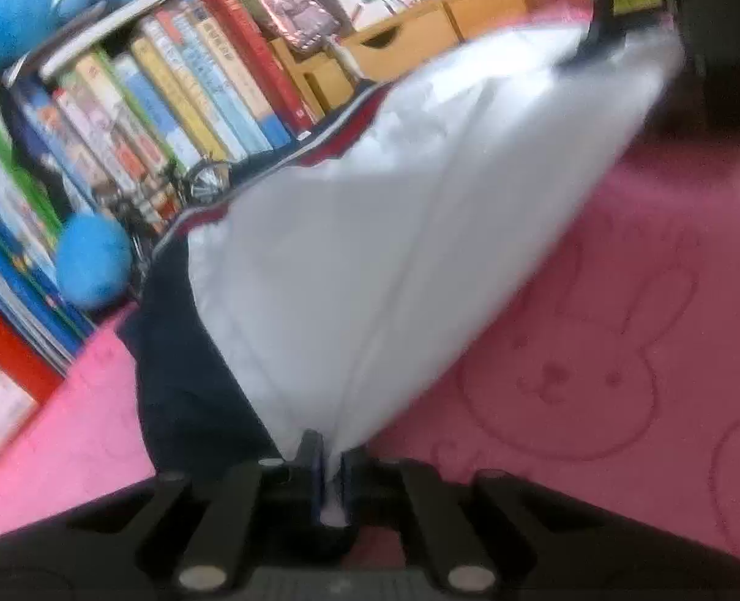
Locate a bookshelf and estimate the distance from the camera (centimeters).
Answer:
(169, 98), 39.1 centimeters

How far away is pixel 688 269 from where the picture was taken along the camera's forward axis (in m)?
0.153

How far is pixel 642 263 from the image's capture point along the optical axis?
0.548 ft

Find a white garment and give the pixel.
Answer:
(371,257)

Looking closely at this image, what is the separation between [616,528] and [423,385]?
0.098 m

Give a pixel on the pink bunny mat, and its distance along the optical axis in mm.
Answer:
(646, 367), 135 mm

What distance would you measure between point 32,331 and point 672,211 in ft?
1.474

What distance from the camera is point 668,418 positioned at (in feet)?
0.387

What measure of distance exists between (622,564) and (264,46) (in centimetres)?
47.0

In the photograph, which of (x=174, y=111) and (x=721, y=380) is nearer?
(x=721, y=380)

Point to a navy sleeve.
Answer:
(184, 391)

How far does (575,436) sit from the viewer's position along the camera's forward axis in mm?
130

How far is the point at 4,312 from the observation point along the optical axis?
28.6cm

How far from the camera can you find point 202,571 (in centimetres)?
5.6

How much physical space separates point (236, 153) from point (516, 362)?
0.385 meters

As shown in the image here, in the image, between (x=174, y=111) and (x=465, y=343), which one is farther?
(x=174, y=111)

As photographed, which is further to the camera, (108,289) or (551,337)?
(108,289)

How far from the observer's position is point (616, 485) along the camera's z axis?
0.367ft

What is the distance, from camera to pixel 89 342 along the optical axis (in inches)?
13.69

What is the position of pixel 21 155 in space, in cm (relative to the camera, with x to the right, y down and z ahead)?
(-28.6, -12.9, 28.7)

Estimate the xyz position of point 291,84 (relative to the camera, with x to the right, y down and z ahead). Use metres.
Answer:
(-0.076, -0.221, 0.423)
